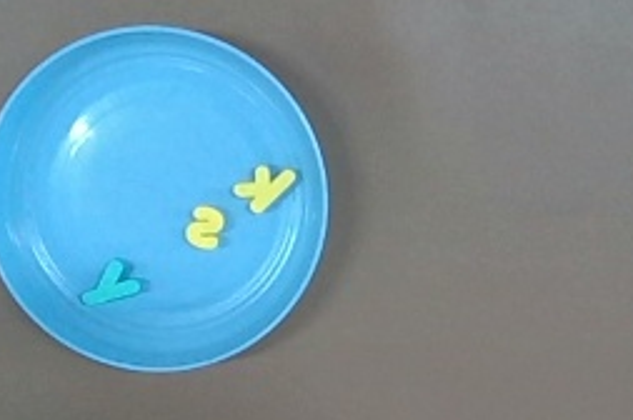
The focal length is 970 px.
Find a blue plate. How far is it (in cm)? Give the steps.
Position in the image: (86, 168)
Edge pixels: (155, 26), (155, 371)
Apparent span = 371 - 26 = 345 px
True span ~ 19.9 cm
Depth = focal length * true span / apparent span = 970 * 19.9 / 345 = 56.0 cm
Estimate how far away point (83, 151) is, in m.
0.565
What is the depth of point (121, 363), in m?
0.567
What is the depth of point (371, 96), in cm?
56.8
